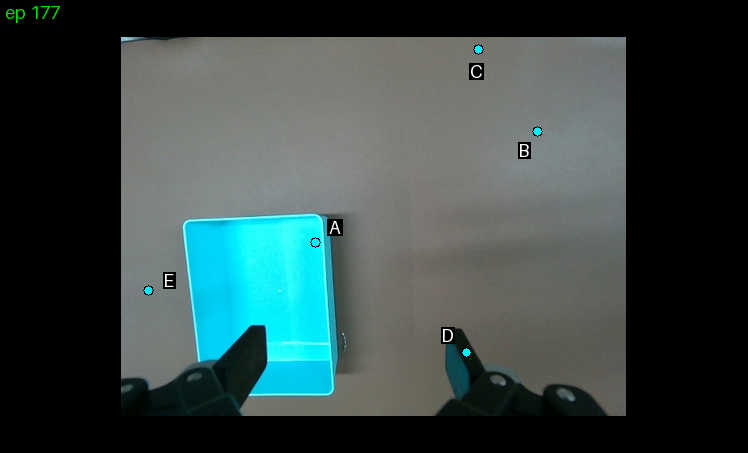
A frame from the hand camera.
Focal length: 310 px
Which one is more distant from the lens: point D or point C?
point C
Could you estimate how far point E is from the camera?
64 centimetres
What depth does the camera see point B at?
57 centimetres
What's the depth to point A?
61 centimetres
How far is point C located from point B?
19 centimetres
